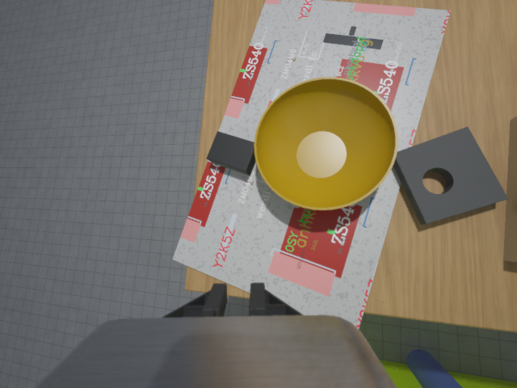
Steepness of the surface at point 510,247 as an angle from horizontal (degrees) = 90
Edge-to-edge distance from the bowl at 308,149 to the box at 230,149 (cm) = 1.6
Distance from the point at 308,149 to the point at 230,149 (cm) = 10.3
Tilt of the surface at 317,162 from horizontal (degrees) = 0
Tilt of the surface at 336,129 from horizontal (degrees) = 31
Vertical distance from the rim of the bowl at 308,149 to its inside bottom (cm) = 4.7
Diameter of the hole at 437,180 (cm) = 3.0
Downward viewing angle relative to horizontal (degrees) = 74
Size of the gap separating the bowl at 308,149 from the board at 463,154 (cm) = 1.9
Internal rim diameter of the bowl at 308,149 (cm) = 15.0
